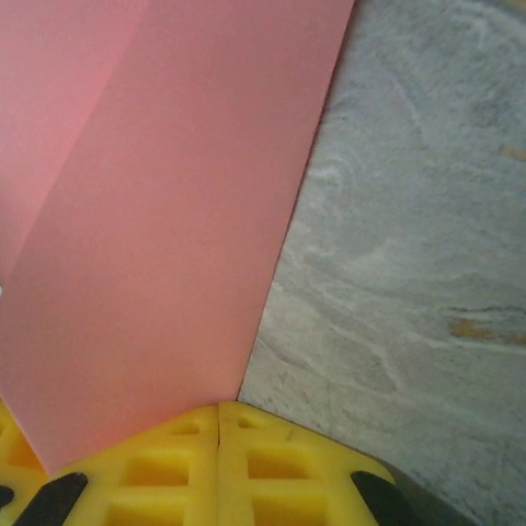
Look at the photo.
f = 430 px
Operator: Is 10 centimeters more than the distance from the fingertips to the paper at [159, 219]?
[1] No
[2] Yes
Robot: 2
